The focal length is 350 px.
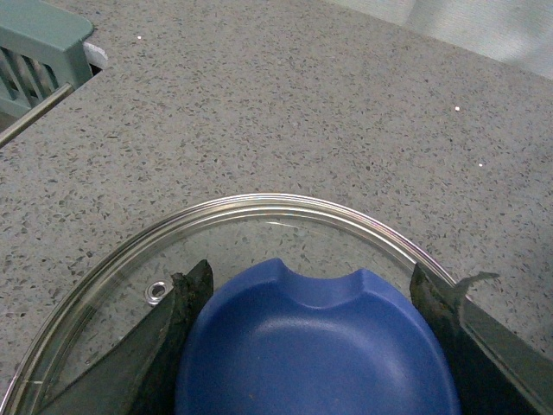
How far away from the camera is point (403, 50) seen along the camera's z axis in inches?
11.19

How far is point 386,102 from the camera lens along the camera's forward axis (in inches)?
9.26

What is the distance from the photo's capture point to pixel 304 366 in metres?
0.08

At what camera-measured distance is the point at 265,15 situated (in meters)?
0.28

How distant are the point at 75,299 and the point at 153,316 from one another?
66mm

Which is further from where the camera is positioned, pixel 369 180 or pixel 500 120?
pixel 500 120

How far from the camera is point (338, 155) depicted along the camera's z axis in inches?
7.72

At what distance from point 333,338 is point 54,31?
251mm

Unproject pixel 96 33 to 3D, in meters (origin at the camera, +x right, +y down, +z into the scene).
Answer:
(-0.120, -0.119, 0.228)

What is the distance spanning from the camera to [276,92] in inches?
8.70

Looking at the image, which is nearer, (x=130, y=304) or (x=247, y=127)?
(x=130, y=304)

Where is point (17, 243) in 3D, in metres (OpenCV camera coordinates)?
(-0.103, 0.012, 0.136)

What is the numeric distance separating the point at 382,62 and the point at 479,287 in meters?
0.19

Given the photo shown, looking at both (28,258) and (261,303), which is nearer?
(261,303)

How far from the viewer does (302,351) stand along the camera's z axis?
0.254ft

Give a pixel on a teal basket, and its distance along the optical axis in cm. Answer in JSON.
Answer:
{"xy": [39, 60], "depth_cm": 22.1}

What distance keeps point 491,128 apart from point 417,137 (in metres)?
0.07

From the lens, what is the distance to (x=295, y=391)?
0.07 m
